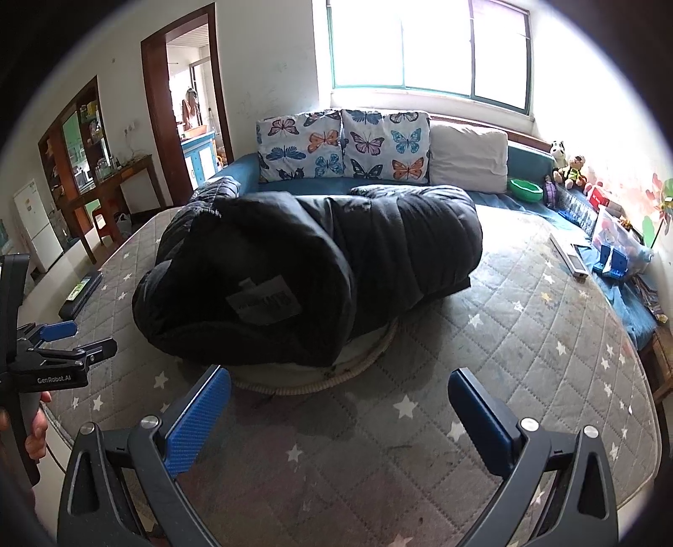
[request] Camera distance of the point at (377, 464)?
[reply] ~16.4 centimeters
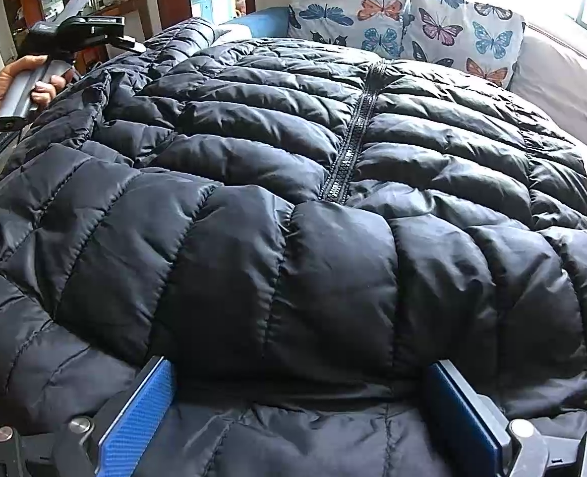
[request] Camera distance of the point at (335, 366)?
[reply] ~10.1 centimeters
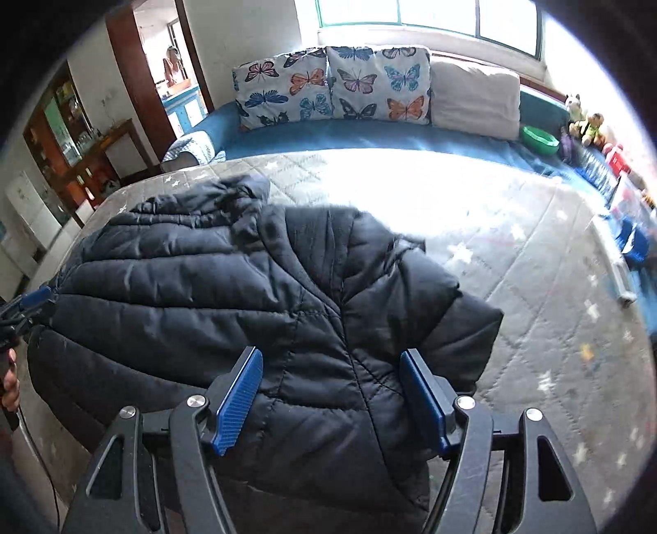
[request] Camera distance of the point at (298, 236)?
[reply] ~15.8 centimeters
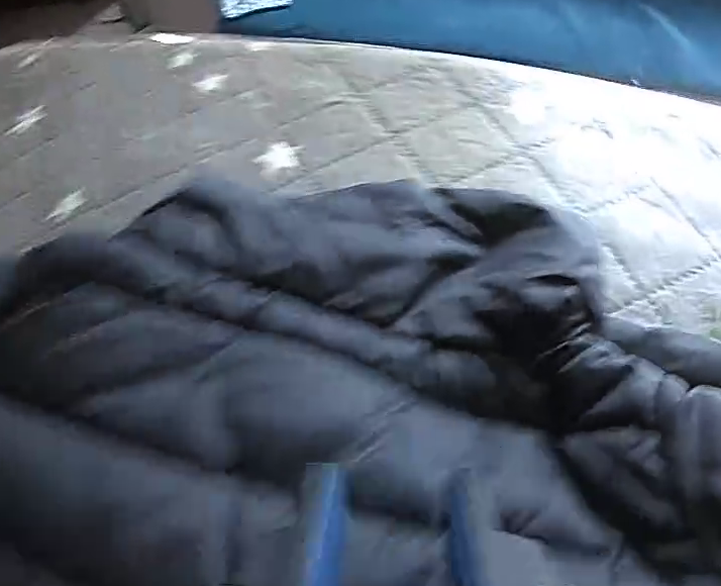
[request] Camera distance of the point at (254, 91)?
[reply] ~35.7 centimeters
